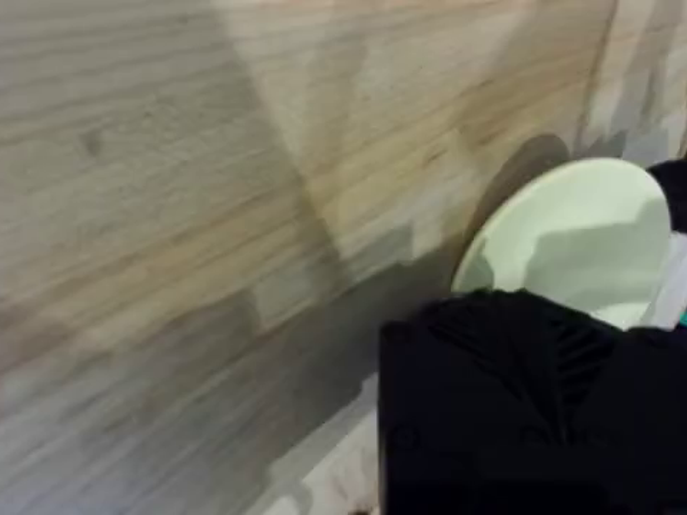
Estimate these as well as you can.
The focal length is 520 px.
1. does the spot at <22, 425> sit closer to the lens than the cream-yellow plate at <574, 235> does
yes
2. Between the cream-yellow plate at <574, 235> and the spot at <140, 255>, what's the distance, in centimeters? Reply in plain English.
About 16cm.
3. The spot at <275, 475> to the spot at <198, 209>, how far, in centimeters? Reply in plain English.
Just about 9cm.
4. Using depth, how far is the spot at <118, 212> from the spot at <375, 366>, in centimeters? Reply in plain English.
Roughly 11cm in a straight line.
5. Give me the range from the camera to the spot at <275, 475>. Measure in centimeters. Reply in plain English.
16cm from the camera.
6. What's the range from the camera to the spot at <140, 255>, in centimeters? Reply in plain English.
It's about 10cm away.
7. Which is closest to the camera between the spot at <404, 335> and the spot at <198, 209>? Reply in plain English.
The spot at <198, 209> is the nearer one.
